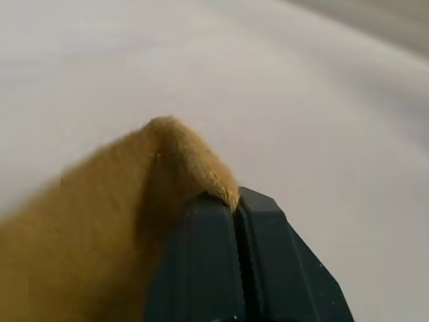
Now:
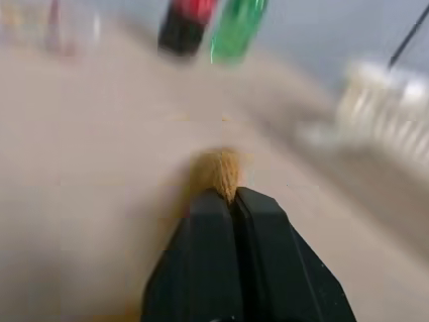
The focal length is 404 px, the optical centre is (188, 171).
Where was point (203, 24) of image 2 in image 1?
out of view
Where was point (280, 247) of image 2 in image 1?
on the gripper
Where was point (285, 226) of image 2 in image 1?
on the gripper
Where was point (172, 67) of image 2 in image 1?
out of view
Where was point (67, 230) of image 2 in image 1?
[75, 92]
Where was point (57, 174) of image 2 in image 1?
[53, 54]
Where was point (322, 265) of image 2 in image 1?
on the gripper
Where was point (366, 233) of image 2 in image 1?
[366, 46]
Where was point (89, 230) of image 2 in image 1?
[95, 88]
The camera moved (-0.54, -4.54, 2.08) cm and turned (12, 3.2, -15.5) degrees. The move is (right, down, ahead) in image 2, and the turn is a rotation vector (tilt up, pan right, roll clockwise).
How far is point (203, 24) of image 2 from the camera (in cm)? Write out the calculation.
Same point in image 1: out of view, so can't triangulate
Depth ≈ 49.7 cm
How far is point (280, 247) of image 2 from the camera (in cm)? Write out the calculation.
Same point in image 1: it moves with the camera, so can't triangulate
Depth ≈ 7.0 cm
